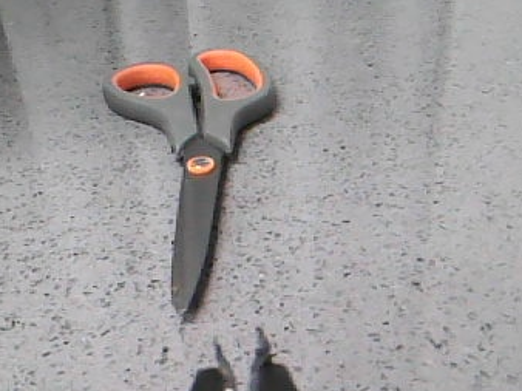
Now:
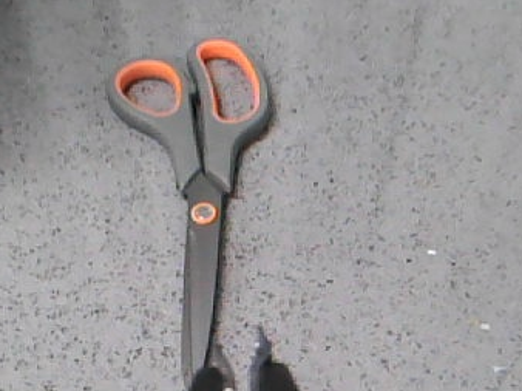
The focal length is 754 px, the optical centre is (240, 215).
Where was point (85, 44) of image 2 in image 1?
[85, 67]
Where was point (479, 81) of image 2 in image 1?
[495, 74]
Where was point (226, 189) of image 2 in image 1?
[226, 150]
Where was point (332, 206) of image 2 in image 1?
[345, 165]
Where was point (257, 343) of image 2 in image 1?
[261, 274]
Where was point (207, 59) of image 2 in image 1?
[209, 71]
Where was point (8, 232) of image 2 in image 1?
out of view
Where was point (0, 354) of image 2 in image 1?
out of view
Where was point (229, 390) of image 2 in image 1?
on the gripper
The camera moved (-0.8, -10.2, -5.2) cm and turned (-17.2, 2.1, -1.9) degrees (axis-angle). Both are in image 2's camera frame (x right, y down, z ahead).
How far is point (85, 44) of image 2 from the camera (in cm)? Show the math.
Match in image 1: (85, 67)
Lens distortion: small
Corrected for the turn = (85, 67) rotated by (17.2, -2.1, 1.9) degrees = (46, -200)
Disparity in y = -200 - 44 = -244 px
Pixels from centre = -200 - 215 = -415 px
Depth = (focal length * move down - pixels from centre * move ahead) / disparity = (754 * (-10.2) - (-415) * (-5.2)) / (-244) = (-7690.8 - 2158) / (-244) = -9848.8 / (-244) = 40.4 cm
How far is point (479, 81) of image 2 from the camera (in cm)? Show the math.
Match in image 1: (495, 74)
Lens distortion: small
Corrected for the turn = (495, 74) rotated by (17.2, -2.1, 1.9) degrees = (499, -169)
Disparity in y = -169 - 81 = -250 px
Pixels from centre = -169 - 215 = -384 px
Depth = (focal length * move down - pixels from centre * move ahead) / disparity = (754 * (-10.2) - (-384) * (-5.2)) / (-250) = (-7690.8 - 1996.8) / (-250) = -9687.6 / (-250) = 38.8 cm
